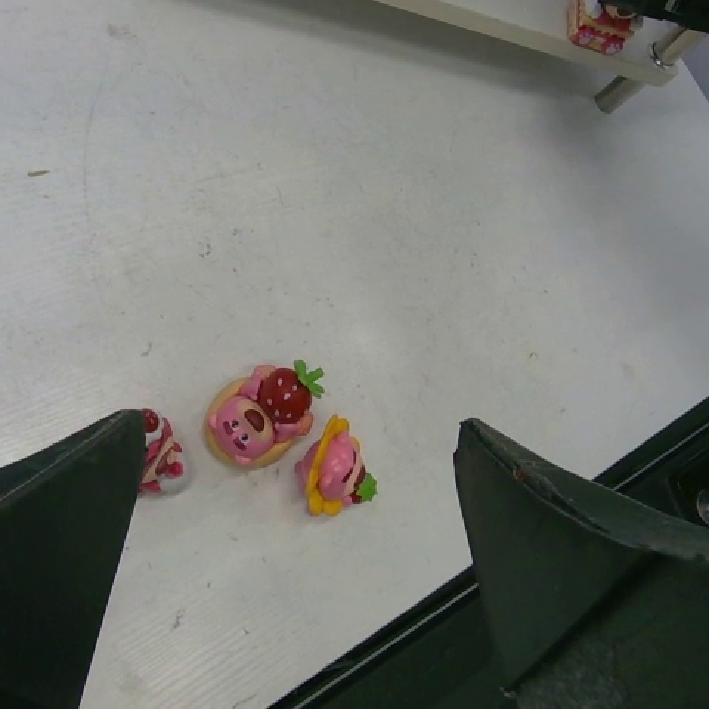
the strawberry cake toy near (256,417) lateral position vs fingertips (cm) = 3.1 to the left
